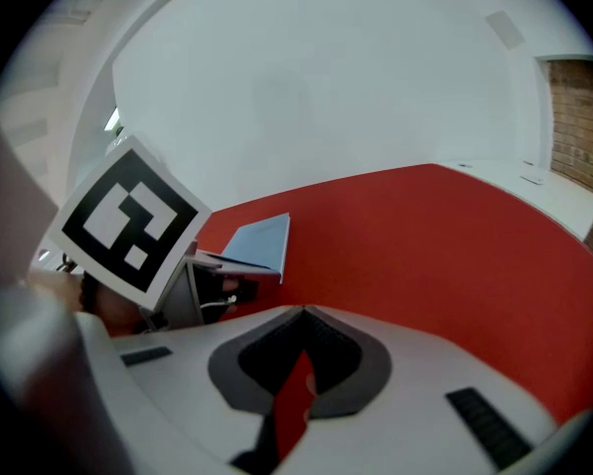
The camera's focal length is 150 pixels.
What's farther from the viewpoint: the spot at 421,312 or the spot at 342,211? spot at 342,211
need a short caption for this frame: Wrist-camera view of a gripper and a square marker
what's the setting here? It's an indoor space with plain white walls and a table or similar flat surface in front of the gripper.
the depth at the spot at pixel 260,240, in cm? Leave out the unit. 32
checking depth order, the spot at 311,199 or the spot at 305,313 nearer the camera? spot at 305,313
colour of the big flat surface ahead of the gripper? Red
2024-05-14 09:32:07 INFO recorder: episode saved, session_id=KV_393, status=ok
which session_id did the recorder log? KV_393
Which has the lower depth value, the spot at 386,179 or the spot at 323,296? spot at 323,296
